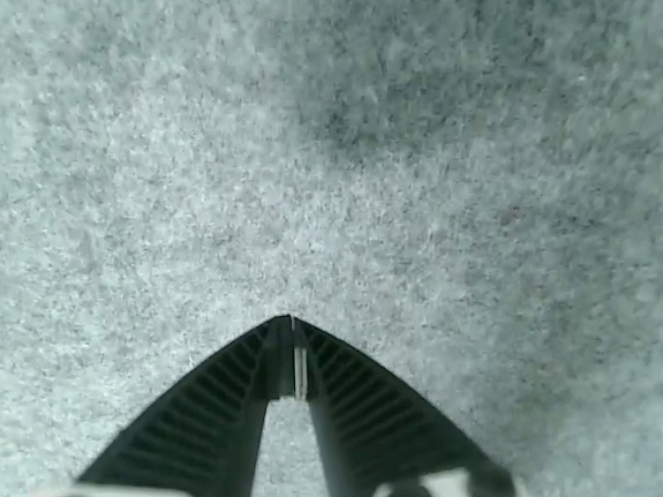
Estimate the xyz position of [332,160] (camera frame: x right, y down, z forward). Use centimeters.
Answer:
(0.0, -2.6, 15.4)

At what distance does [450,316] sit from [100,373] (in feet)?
0.42

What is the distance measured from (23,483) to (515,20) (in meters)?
0.25

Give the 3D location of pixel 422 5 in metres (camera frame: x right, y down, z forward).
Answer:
(0.023, -0.063, 0.134)

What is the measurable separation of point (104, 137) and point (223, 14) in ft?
0.16

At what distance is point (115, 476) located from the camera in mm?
79

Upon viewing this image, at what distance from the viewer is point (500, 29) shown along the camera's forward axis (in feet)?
0.45

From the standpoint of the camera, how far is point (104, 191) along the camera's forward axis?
0.15 metres

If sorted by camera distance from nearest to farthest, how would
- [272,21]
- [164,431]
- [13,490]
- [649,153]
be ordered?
[164,431] → [272,21] → [649,153] → [13,490]

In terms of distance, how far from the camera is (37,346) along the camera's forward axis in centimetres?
18.2

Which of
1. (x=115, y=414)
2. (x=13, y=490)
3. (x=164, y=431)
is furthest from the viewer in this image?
(x=13, y=490)

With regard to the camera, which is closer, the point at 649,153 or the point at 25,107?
the point at 25,107

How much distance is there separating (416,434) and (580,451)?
6.96 inches

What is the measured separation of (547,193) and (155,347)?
0.14 m

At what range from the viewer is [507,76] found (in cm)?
14.4

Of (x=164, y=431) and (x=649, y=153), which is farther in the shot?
(x=649, y=153)

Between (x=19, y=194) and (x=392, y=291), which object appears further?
(x=392, y=291)

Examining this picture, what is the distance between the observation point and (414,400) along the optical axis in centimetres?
9.8

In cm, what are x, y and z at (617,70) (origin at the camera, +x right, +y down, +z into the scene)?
(7.9, -4.9, 14.6)

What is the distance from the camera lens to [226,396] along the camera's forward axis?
0.10m

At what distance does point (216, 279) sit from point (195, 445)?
90 millimetres

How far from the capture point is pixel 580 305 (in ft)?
0.62

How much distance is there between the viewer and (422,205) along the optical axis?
0.538ft
